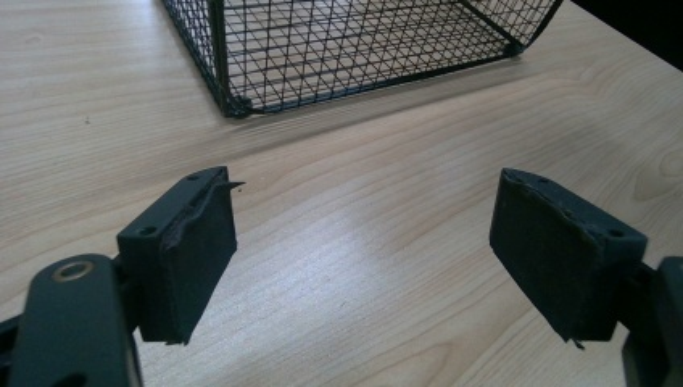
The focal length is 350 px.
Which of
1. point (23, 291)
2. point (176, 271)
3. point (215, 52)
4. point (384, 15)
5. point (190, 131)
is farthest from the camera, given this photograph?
point (384, 15)

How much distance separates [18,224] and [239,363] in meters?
0.12

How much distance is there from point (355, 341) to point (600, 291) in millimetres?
115

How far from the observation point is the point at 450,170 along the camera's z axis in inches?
9.63

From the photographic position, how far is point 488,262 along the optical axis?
205 millimetres

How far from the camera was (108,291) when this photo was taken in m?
0.06

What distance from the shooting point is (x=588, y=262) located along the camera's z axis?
7.1 centimetres

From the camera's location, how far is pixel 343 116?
0.26 meters

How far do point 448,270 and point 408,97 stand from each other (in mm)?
150

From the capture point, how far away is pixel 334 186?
0.22 meters

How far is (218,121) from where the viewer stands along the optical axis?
22.8cm

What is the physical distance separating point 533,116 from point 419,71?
108 mm

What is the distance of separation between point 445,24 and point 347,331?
341 mm

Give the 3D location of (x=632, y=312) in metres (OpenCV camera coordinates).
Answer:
(0.057, 0.023, 0.068)

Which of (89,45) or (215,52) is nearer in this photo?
(215,52)

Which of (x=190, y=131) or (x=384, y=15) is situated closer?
(x=190, y=131)

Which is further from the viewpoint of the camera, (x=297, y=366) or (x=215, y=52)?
(x=215, y=52)

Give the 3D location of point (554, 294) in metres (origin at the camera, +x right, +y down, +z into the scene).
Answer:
(0.051, 0.024, 0.081)

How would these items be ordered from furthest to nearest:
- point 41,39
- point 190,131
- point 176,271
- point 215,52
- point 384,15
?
point 384,15 → point 41,39 → point 190,131 → point 215,52 → point 176,271

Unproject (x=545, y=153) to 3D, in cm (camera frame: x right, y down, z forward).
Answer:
(16.4, -3.1, 27.7)

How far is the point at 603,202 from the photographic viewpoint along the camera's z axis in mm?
258

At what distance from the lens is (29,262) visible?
0.16 meters

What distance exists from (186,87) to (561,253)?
0.793 ft
